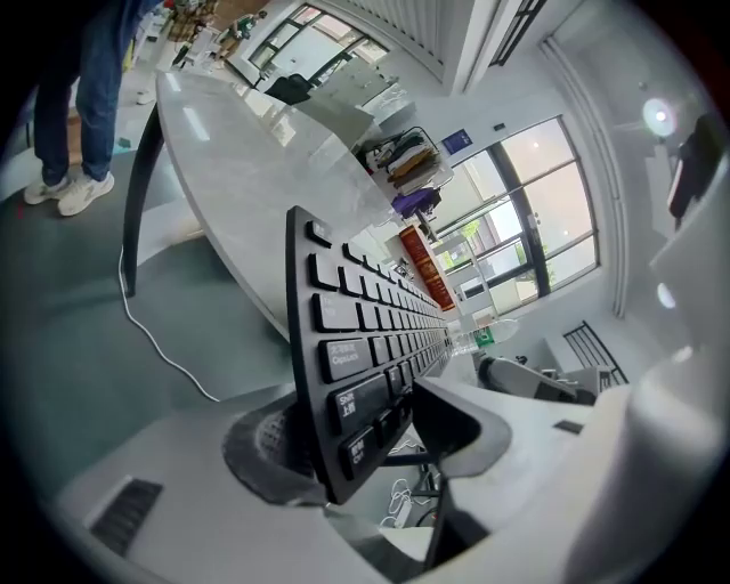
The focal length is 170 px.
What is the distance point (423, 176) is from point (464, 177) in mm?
1129

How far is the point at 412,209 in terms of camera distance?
2440 millimetres

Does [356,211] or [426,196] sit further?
[426,196]

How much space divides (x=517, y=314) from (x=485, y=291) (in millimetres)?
3023

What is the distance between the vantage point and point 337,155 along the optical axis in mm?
374

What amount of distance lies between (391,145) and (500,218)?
7.805 ft

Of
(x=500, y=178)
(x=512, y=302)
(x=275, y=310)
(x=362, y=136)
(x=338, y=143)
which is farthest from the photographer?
(x=512, y=302)

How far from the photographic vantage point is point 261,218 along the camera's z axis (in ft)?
0.399

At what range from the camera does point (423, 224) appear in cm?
262.4

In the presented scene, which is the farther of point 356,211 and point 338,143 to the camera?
point 338,143

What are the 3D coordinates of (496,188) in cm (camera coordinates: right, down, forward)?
(236.5, -194.7, 243.4)

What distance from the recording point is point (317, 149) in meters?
0.287

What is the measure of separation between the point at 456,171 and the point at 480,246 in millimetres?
1512

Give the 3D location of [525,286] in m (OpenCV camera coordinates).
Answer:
(3.532, -0.172, 3.078)

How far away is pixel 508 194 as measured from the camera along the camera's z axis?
92.87 inches

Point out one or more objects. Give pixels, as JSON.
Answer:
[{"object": "keyboard", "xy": [365, 331]}]

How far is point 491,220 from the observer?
9.003ft

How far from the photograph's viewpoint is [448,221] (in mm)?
2958
